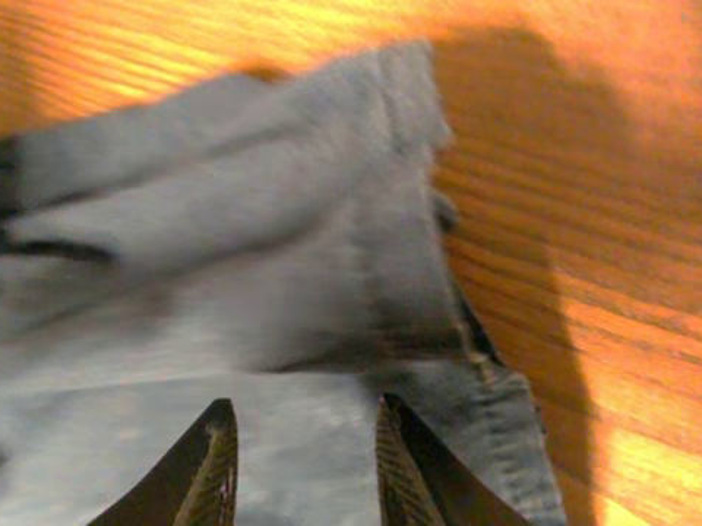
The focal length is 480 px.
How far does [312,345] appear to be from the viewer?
0.522ft

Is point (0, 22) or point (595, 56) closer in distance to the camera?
point (595, 56)

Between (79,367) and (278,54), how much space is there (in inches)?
5.64

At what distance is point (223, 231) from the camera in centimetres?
17.1

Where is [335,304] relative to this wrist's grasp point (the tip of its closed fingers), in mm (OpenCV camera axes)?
(5, -21, 61)

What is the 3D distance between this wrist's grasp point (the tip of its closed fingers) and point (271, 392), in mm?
74

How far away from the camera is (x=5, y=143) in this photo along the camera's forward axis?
20.2 centimetres

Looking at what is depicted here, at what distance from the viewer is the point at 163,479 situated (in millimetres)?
62

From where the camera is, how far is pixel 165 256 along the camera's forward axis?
6.98 inches

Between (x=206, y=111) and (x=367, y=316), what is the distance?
3.95 inches

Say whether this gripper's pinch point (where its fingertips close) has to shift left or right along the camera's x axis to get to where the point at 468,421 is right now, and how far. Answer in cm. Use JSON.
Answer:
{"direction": "right", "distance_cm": 4.5}

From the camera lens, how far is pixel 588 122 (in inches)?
5.90

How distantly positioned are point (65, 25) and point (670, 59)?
234mm

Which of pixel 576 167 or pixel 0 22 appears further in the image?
pixel 0 22

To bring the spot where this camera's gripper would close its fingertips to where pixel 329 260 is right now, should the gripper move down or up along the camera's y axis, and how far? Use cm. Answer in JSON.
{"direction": "up", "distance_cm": 3.5}

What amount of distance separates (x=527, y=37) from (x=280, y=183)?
0.301ft

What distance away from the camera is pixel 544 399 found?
0.150 m

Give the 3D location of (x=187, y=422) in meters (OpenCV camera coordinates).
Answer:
(-0.062, 0.061, 0.176)

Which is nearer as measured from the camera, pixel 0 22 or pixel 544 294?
pixel 544 294

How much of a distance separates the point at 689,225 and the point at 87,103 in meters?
0.227

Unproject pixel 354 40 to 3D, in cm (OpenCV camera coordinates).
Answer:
(0.1, -7.9, 16.9)

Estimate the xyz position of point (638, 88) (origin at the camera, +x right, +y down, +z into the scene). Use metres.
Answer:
(0.084, -0.051, 0.147)

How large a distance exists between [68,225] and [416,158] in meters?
0.143

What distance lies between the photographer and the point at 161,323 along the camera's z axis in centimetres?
17.0

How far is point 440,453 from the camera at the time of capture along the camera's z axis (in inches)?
2.91
